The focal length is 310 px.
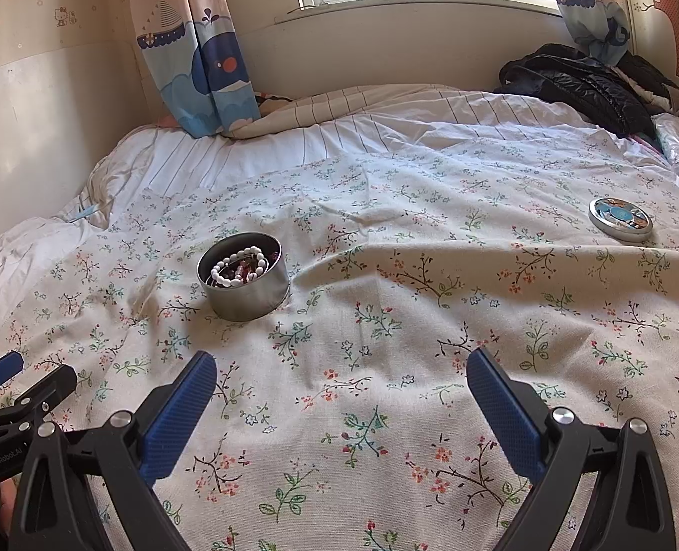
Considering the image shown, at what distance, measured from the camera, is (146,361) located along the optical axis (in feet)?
0.885

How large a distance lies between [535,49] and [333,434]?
1.403 metres

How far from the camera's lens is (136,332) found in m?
0.295

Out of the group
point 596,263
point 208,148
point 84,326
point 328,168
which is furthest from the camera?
point 208,148

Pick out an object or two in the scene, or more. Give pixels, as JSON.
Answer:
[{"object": "black jacket", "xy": [586, 79]}]

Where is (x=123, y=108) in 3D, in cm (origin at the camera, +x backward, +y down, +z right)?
(-88.5, -67.5, -88.1)

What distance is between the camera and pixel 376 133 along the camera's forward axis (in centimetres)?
70.3

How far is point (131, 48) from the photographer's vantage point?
84.0 centimetres

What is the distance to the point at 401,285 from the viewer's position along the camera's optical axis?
286 millimetres

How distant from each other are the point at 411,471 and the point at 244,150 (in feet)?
2.945

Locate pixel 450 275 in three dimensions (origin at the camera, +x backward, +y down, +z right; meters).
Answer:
(-0.277, 0.001, 0.104)

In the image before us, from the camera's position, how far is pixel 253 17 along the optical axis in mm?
823

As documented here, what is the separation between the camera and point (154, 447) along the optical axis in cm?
6.1

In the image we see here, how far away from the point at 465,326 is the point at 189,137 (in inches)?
38.39

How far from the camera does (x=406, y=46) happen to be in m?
0.870

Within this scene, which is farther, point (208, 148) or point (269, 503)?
point (208, 148)

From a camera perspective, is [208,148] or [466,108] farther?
[208,148]

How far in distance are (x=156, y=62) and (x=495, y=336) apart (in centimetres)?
120.8
